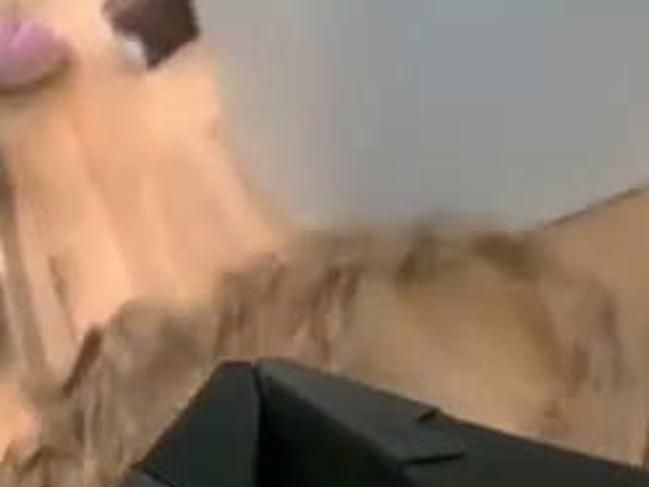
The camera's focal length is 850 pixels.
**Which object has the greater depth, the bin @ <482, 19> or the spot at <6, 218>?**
the spot at <6, 218>

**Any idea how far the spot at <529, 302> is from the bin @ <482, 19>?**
3.5 inches

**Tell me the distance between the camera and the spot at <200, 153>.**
14.2 inches

